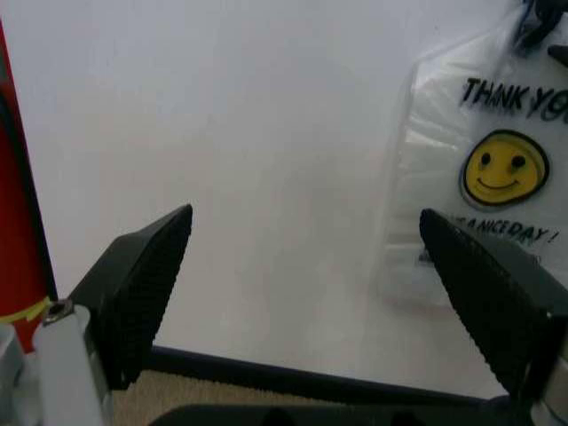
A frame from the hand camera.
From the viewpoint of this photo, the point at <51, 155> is 518 millimeters away.
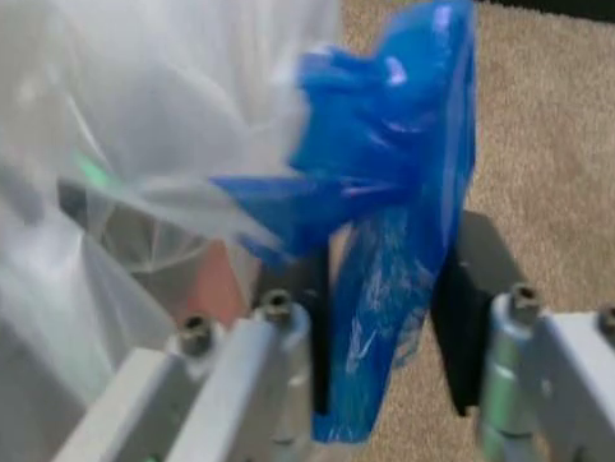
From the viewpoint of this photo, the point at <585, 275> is 364 millimeters away.
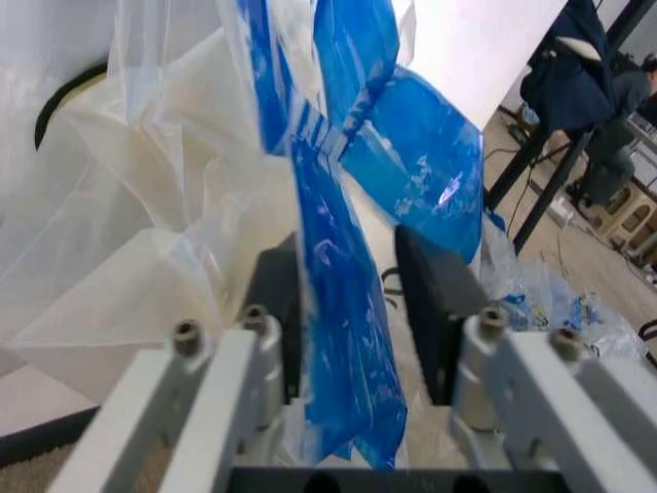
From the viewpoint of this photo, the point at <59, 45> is 182 millimeters away.
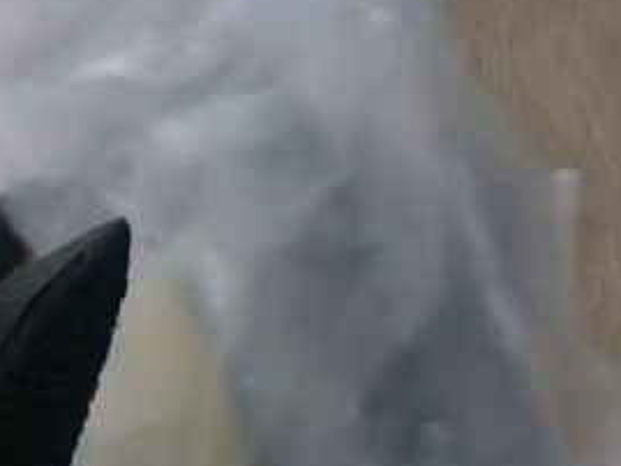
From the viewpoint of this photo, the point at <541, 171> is 511 millimeters away.
